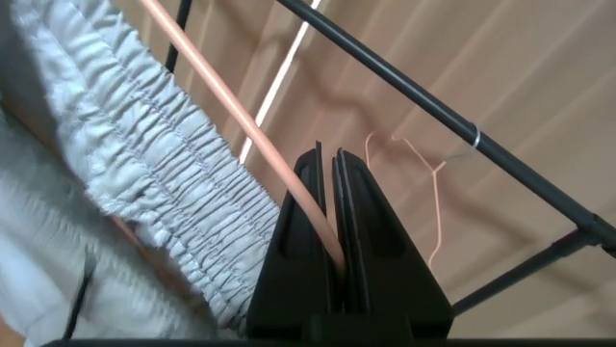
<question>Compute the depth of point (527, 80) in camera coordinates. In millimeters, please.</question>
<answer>516 mm</answer>
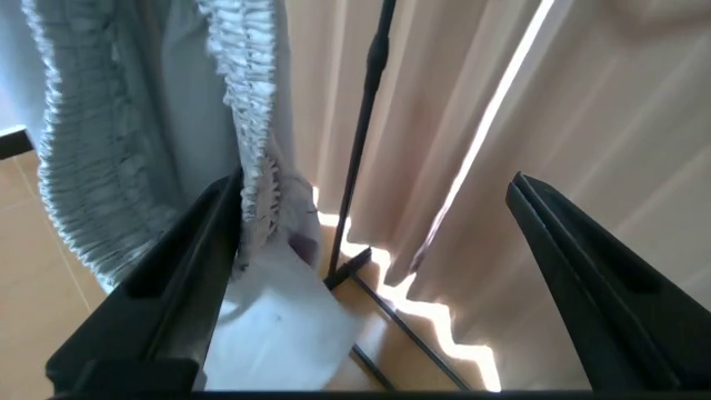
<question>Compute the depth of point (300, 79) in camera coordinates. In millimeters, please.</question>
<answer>935 mm</answer>
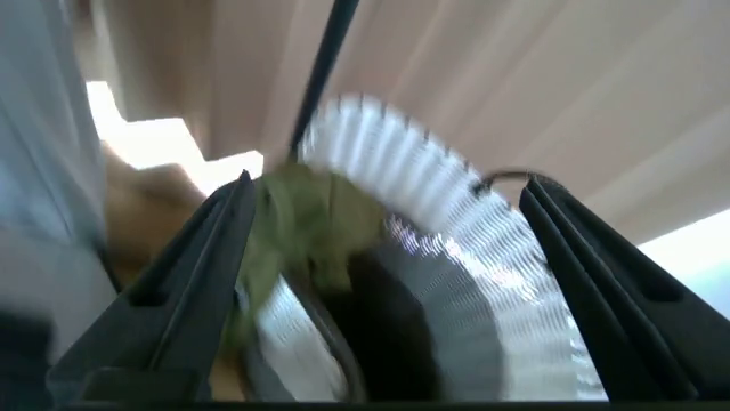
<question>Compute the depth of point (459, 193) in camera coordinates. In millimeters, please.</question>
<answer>460 mm</answer>
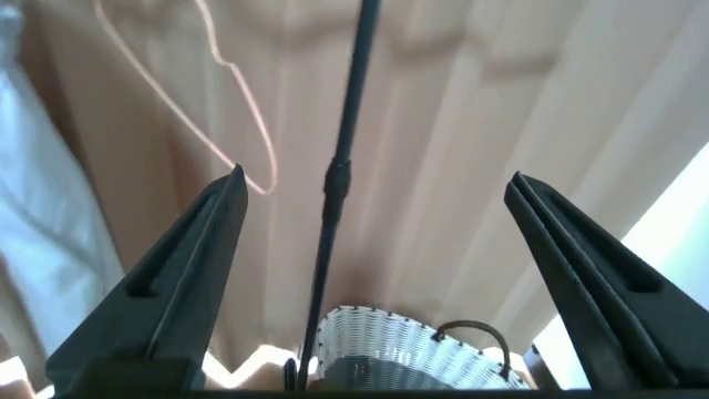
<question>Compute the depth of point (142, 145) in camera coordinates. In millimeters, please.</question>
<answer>587 mm</answer>
